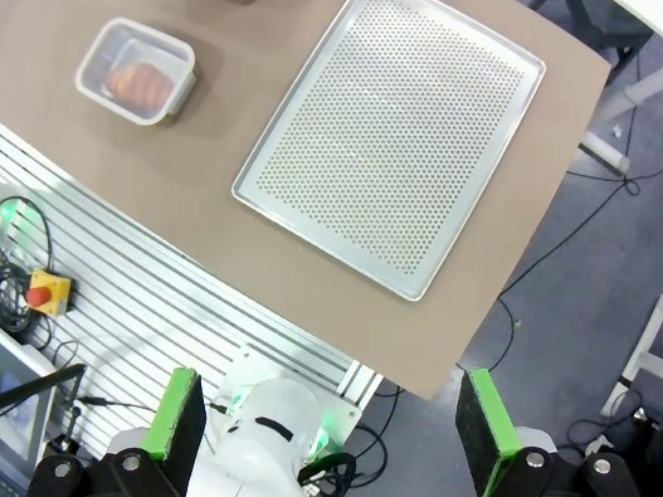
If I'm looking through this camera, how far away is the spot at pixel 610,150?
1.37 metres
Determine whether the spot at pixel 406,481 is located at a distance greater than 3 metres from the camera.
no
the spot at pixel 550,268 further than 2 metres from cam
no
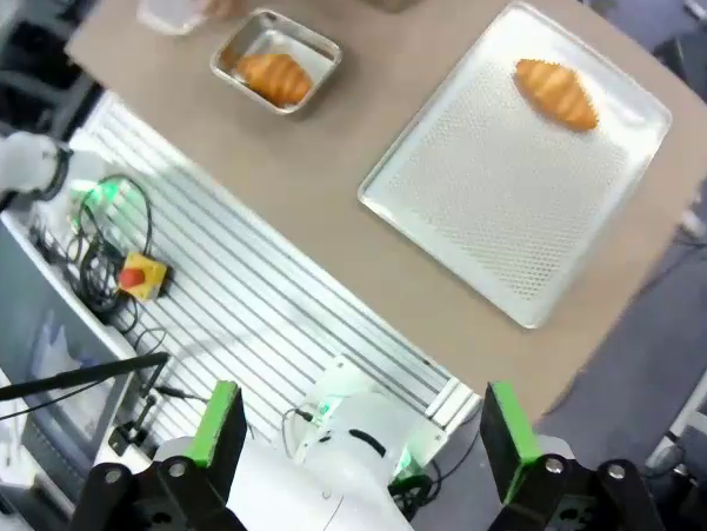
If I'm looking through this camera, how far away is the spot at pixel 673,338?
1.26 metres
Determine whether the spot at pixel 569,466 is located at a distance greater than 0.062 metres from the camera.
yes
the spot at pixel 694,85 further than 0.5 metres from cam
yes
